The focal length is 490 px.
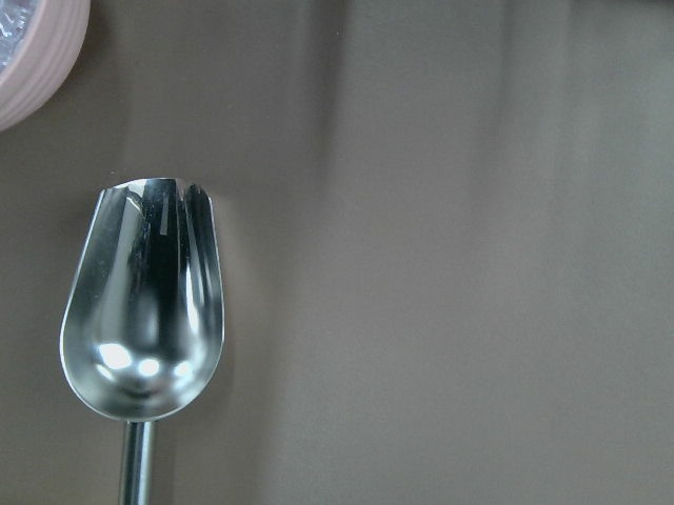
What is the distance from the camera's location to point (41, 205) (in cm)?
31.6

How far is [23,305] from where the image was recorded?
0.320 m

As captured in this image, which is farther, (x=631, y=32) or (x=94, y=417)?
(x=94, y=417)

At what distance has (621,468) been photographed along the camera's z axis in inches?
12.44

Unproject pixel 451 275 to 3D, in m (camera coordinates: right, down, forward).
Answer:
(0.072, 0.016, 0.311)

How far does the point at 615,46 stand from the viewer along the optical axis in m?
0.300

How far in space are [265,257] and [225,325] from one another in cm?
5.2

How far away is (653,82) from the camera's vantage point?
0.986 feet

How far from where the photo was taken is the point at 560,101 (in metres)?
0.303

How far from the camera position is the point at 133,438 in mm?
285

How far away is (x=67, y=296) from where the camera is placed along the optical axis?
0.319 metres

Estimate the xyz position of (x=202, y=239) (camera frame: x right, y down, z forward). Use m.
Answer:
(-0.084, -0.007, 0.302)

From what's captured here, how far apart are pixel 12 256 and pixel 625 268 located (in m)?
0.395

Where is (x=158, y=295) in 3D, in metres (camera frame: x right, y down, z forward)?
(-0.107, 0.026, 0.291)

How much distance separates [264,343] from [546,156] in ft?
0.705

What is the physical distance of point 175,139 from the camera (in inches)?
12.24

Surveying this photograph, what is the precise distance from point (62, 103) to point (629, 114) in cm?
35.8

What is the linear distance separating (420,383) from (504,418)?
2.33 inches

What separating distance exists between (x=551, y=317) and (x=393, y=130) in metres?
0.156
